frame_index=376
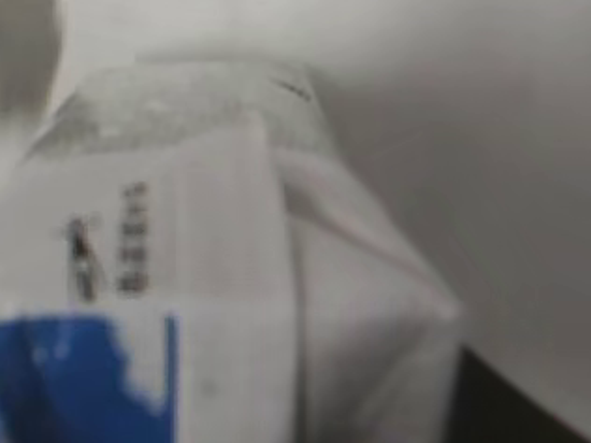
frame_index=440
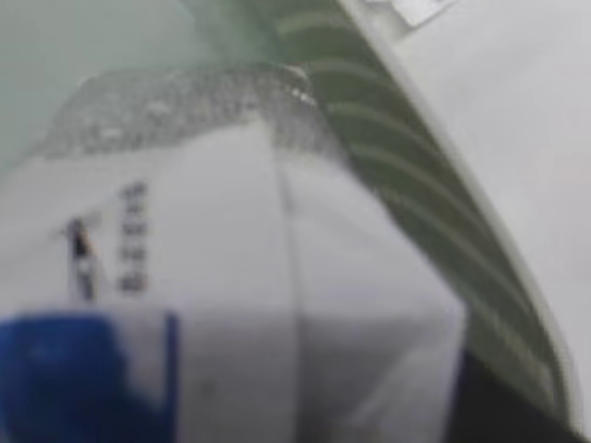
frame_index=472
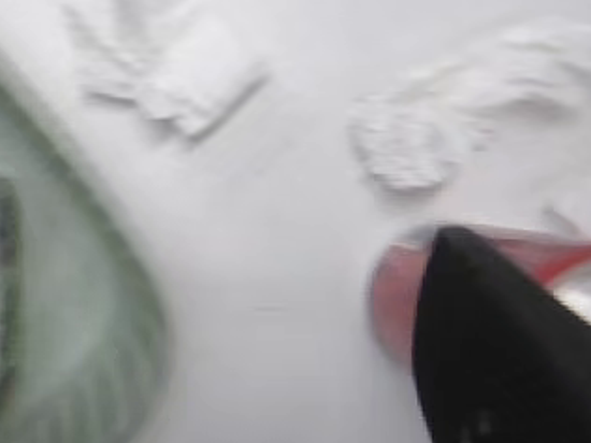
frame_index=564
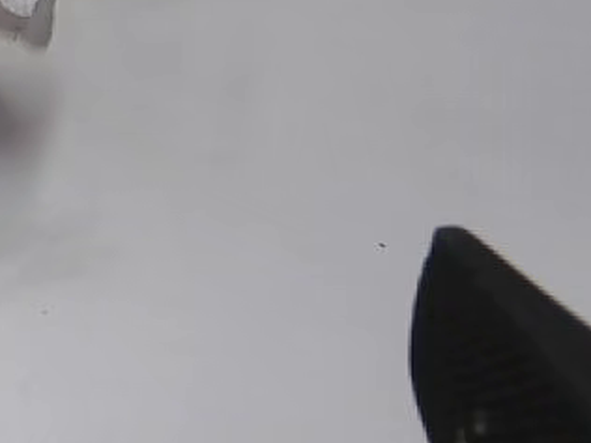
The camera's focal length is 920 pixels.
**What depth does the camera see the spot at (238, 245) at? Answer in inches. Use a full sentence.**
The spot at (238, 245) has a depth from the camera of 14.1 inches.

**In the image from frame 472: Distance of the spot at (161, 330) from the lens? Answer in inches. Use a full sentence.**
From where the picture was taken, the spot at (161, 330) is about 12.7 inches away.

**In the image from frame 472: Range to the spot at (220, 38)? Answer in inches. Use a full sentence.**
The spot at (220, 38) is at a depth of 12.2 inches.

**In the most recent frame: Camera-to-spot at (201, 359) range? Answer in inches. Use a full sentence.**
The camera is separated from the spot at (201, 359) by 13.1 inches.

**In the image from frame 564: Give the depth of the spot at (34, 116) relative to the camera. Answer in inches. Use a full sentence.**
The spot at (34, 116) is at a depth of 15.0 inches.

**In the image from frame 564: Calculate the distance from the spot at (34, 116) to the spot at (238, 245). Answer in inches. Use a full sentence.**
The segment joining the spot at (34, 116) and the spot at (238, 245) has a length of 4.2 inches.

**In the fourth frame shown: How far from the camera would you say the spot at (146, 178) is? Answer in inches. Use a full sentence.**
Along the camera's viewing axis, the spot at (146, 178) is 14.6 inches out.

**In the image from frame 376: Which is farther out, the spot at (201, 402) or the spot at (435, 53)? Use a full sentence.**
Comparing how far the spot at (201, 402) and the spot at (435, 53) are from the camera, the farther is the spot at (435, 53).

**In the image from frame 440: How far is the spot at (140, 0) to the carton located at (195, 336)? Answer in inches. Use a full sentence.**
A string stretched from the spot at (140, 0) to the carton located at (195, 336) would measure 6.5 inches.

